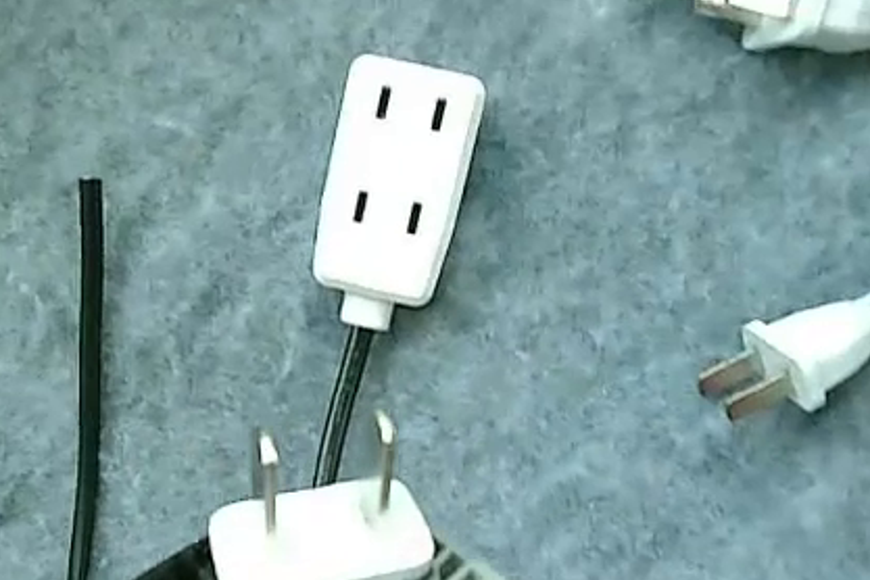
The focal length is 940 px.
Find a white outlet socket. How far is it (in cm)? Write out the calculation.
Position in the image: (399, 178)
Endpoints: (369, 300), (421, 65)
Span in pixels = √((421 − 369)² + (300 − 65)²) = 241 px
Physical span ≈ 5.0 cm
Depth = focal length × physical span ÷ span in pixels = 940 × 5.0 ÷ 241 = 19.5 cm
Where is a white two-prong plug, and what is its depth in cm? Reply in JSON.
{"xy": [320, 539], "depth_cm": 11.1}
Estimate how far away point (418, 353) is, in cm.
22.7
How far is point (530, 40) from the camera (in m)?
0.213
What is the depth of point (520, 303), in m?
0.223
